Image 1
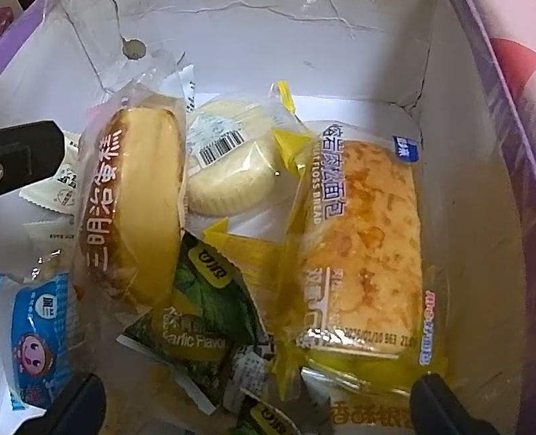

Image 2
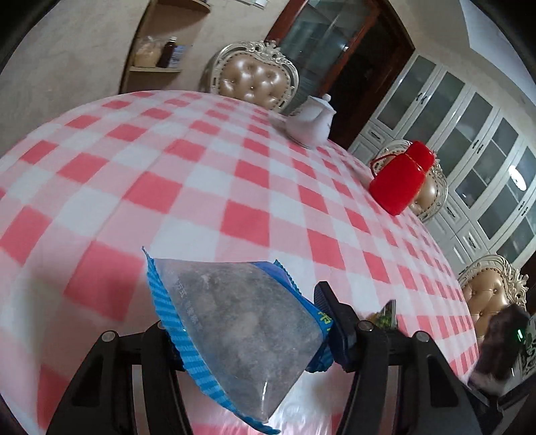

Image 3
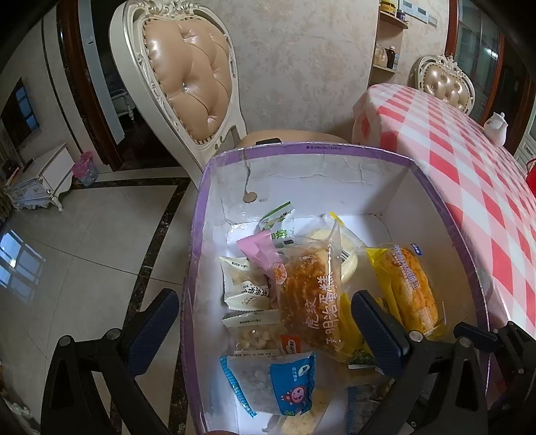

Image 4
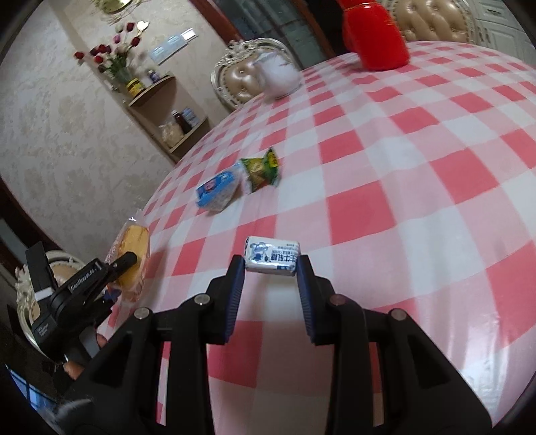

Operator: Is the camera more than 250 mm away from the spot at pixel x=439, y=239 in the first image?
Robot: no
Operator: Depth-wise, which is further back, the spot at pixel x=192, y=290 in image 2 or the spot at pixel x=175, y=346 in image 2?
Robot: The spot at pixel x=192, y=290 in image 2, it's more distant.
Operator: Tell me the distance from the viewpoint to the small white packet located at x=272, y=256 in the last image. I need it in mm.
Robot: 122 mm.
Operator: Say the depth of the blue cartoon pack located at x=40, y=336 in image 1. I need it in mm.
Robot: Somewhere near 159 mm.
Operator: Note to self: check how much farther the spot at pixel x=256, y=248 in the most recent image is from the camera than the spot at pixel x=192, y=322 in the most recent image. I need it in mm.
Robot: 62 mm farther.
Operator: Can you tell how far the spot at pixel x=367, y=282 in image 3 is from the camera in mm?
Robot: Its depth is about 190 mm.
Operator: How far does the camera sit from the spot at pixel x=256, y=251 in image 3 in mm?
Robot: The spot at pixel x=256, y=251 in image 3 sits about 219 mm away.
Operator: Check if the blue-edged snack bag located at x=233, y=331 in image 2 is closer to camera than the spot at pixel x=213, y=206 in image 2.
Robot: yes
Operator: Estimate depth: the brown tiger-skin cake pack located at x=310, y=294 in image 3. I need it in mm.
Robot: Looks like 168 mm.
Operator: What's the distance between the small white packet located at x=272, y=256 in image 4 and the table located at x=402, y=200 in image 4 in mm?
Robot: Roughly 110 mm in a straight line.
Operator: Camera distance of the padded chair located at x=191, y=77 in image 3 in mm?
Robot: The depth is 340 mm.
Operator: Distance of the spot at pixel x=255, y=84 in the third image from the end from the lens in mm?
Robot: About 953 mm.
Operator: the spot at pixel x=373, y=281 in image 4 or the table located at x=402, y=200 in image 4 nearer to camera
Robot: Going with the spot at pixel x=373, y=281 in image 4.
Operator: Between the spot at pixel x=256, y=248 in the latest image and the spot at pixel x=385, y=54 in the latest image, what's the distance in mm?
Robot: My estimate is 462 mm.
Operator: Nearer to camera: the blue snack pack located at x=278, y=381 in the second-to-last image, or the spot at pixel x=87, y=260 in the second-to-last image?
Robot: The blue snack pack located at x=278, y=381 in the second-to-last image is closest.
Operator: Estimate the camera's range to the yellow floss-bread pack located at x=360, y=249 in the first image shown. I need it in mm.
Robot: It's about 138 mm away.
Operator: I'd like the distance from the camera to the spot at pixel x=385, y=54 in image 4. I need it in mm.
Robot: About 290 mm from the camera.
